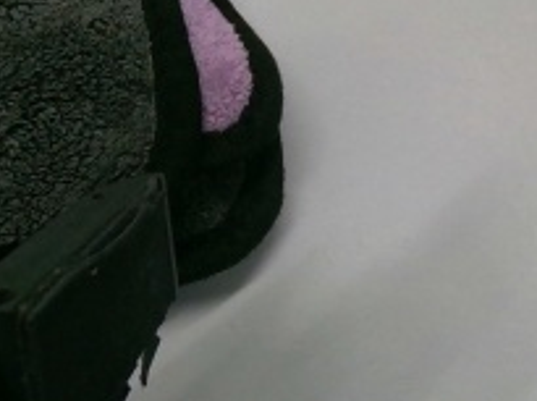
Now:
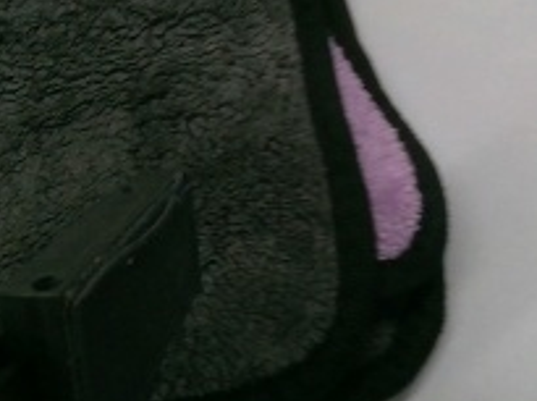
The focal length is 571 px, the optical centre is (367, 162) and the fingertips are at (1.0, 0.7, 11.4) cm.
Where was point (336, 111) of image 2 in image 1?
[173, 7]
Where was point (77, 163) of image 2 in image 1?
out of view
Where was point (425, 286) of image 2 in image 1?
[258, 158]
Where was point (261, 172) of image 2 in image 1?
[81, 45]
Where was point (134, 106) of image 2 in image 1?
out of view
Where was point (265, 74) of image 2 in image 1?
out of view
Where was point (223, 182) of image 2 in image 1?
[39, 53]
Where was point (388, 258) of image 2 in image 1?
[215, 129]
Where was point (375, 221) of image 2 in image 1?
[204, 96]
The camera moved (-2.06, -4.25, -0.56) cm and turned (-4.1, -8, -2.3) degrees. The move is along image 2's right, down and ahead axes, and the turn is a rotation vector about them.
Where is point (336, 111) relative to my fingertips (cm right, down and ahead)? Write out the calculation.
In image 1: (173, 7)
Lens distortion: small
Corrected for the turn = (173, 7) rotated by (4.1, 8, 2.3) degrees = (262, -37)
Shift in y = -37 - 111 = -148 px
Pixels from centre = -37 - 162 = -199 px
Depth = (focal length · move down - pixels from centre · move ahead) / shift = (571 · (-4.25) - (-199) · (-0.56)) / (-148) = (-2426.75 - 111.44) / (-148) = -2538.19 / (-148) = 17.1 cm
Right of the camera = (x - centre x) · depth / focal length = (336 - 367) · 17.1 / 571 = -0.9 cm
Down from the camera = (y - centre y) · depth / focal length = (111 - 162) · 17.1 / 571 = -1.5 cm
Offset = (right, down, depth) - fingertips = (-0.9, -1.5, 17.1) - (1.0, 0.7, 11.4) = (-1.9, -2.2, 5.7) cm
Between the fingers? no
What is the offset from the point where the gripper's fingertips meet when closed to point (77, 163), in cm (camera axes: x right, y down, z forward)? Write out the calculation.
In image 1: out of view, so can't triangulate
Estimated depth ≈ 15.6 cm
Right of the camera = (x - centre x) · depth / focal length = (77 - 367) · 15.6 / 571 = -7.9 cm
Down from the camera = (y - centre y) · depth / focal length = (163 - 162) · 15.6 / 571 = 0.0 cm
Offset = (right, down, depth) - fingertips = (-7.9, 0.0, 15.6) - (1.0, 0.7, 11.4) = (-8.9, -0.7, 4.2) cm
Between the fingers? no
